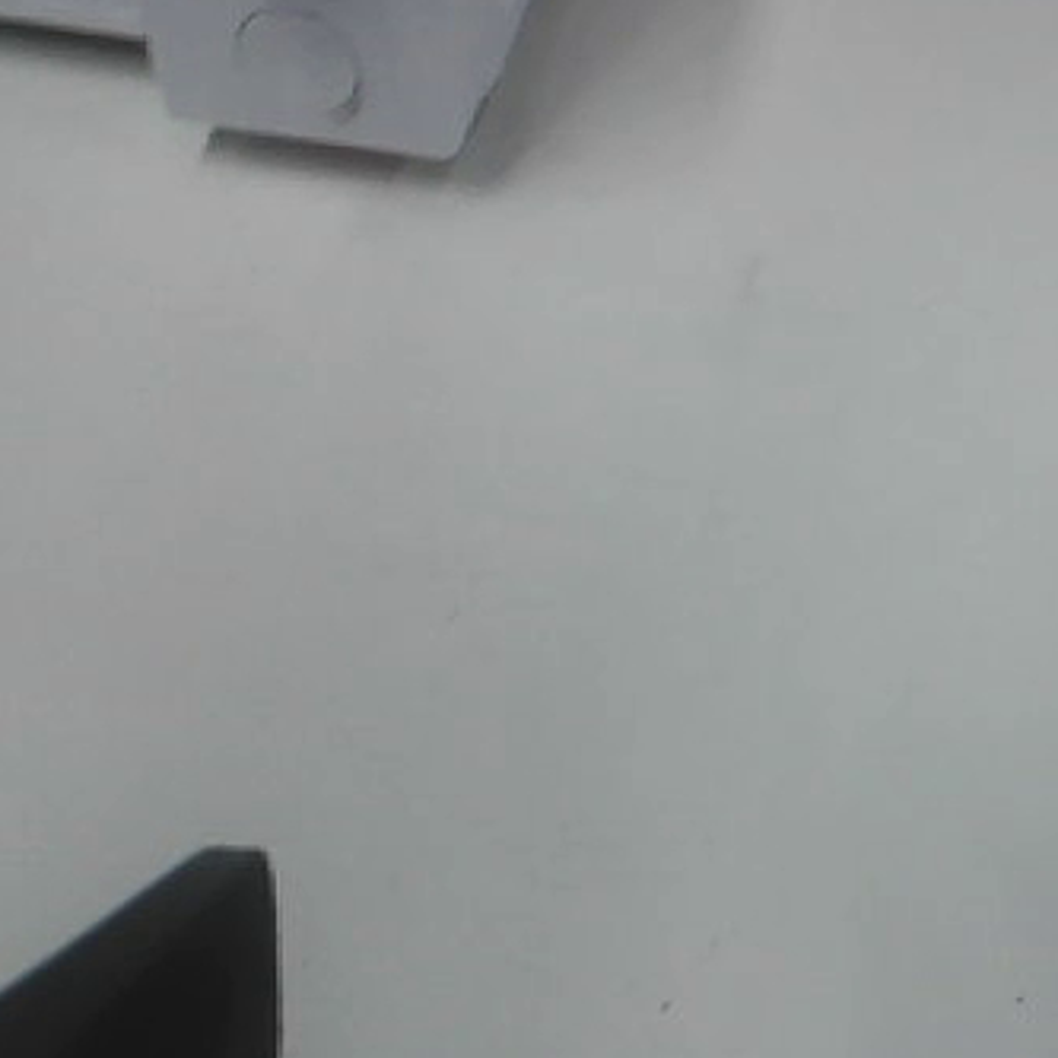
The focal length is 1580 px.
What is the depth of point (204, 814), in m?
0.379
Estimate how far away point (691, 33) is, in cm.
55.9
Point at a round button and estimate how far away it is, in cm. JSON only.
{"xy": [297, 61], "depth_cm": 46.7}
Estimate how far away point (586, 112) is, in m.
0.531
